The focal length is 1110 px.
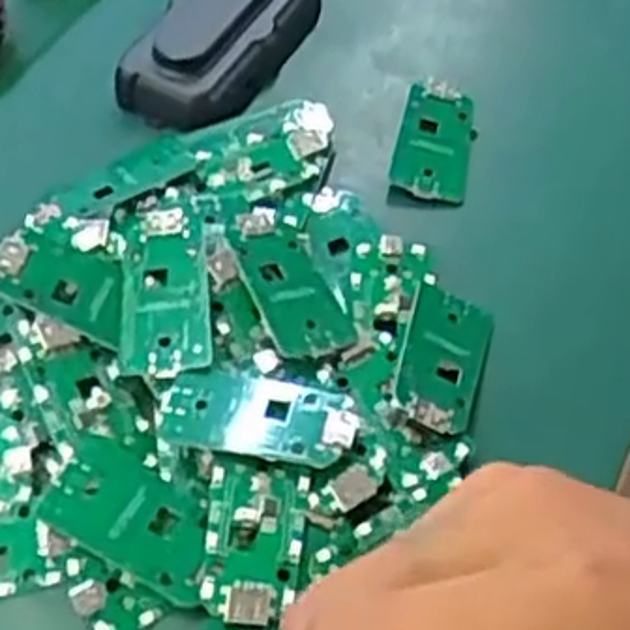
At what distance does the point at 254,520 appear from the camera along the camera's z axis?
0.360 m

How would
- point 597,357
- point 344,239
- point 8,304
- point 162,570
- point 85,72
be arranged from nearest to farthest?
point 162,570
point 8,304
point 344,239
point 85,72
point 597,357

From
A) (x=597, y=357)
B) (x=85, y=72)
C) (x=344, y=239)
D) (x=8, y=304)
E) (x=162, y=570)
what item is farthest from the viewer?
(x=597, y=357)

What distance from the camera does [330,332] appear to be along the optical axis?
1.287 feet

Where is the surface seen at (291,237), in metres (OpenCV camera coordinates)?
(-0.009, -0.029, 0.419)

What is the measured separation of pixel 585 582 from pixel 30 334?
0.251m

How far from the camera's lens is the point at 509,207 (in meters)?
0.674

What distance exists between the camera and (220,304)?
403 mm

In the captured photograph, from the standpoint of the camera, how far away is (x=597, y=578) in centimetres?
18.9

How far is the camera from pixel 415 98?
476 mm

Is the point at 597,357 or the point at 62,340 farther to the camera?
the point at 597,357

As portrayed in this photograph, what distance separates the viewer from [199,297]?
39.6cm

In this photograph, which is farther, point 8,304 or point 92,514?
point 8,304

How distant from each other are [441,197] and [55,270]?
0.511 ft

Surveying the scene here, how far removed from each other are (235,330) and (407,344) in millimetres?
62

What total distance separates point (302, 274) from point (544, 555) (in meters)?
0.225

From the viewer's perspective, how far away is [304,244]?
0.418m

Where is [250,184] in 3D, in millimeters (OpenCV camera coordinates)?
(-25, -52, 440)

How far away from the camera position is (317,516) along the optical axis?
367 mm

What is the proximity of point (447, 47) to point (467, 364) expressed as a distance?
8.00 inches

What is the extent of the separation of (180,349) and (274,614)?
3.78 inches

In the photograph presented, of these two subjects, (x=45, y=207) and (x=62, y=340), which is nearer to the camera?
(x=62, y=340)

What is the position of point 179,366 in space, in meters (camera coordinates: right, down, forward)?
(-0.046, 0.018, 0.386)
